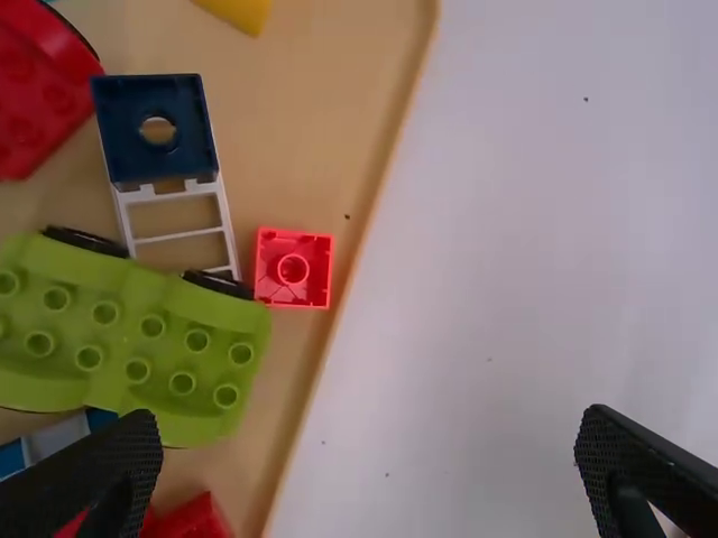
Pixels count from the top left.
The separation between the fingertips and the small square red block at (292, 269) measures 104 mm.
